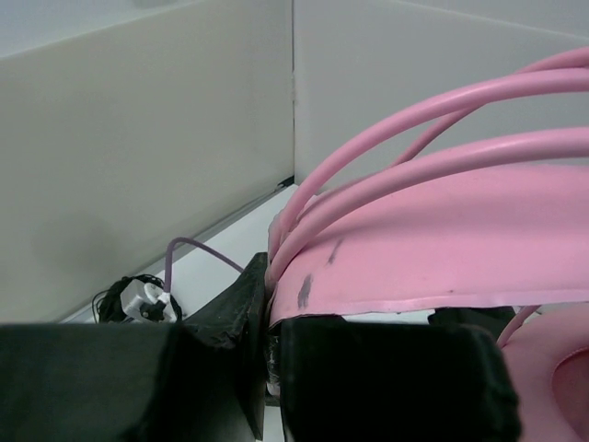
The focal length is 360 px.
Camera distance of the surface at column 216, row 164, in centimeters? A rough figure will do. Around 90 cm
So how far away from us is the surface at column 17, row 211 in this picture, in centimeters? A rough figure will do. Around 61 cm
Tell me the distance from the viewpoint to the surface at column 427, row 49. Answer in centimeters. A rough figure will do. Around 68 cm
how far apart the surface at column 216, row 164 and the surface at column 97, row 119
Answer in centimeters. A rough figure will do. Around 31 cm
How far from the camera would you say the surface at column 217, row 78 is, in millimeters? Around 777 mm
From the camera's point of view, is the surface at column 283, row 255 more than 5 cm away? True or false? True
